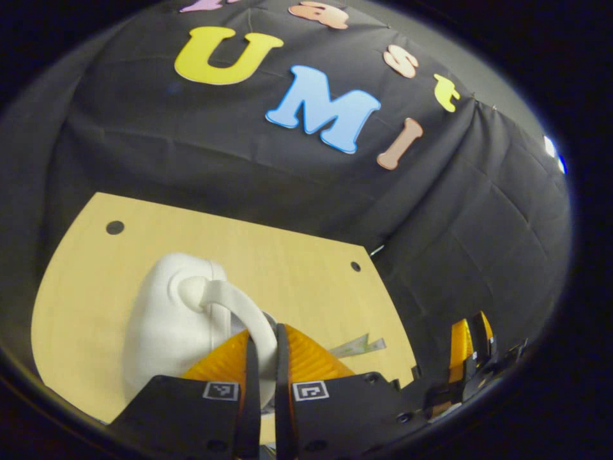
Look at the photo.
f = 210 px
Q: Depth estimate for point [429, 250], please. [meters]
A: 1.122 m
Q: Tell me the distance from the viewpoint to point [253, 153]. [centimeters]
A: 75.4 cm
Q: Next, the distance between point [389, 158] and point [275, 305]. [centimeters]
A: 91.2 cm
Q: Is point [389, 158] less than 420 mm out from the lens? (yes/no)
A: no
